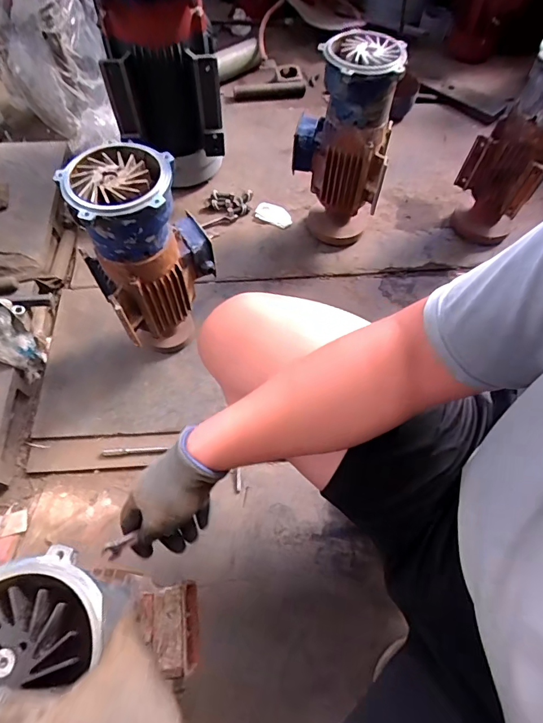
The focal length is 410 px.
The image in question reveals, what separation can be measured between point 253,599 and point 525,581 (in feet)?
1.941

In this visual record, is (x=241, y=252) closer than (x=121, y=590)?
No

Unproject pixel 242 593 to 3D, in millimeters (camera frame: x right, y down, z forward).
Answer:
(-54, 432, 768)

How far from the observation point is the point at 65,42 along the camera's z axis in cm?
136.7

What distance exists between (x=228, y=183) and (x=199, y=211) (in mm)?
218

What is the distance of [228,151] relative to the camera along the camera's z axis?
4.762ft

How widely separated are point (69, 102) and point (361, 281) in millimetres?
1207

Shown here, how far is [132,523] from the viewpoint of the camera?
0.485 m

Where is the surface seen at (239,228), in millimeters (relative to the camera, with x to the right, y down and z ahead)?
(-101, -414, 1281)

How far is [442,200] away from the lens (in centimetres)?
130.8

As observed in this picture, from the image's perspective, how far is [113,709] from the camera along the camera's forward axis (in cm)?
24.3

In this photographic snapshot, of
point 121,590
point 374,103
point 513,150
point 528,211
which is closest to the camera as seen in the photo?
point 121,590

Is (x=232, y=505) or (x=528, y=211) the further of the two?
(x=528, y=211)

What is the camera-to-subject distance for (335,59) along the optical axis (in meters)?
0.889

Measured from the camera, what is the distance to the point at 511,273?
11.49 inches

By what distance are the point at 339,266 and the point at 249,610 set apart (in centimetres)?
86.8

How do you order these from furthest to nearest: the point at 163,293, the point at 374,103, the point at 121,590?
1. the point at 374,103
2. the point at 163,293
3. the point at 121,590

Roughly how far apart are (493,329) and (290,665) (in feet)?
2.265

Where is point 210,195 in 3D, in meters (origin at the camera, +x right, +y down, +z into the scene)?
(-0.195, -0.528, 1.316)

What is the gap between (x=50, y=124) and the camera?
4.945 ft

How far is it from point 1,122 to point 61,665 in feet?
6.155

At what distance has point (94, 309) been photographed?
3.601ft

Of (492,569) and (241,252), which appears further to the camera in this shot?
(241,252)
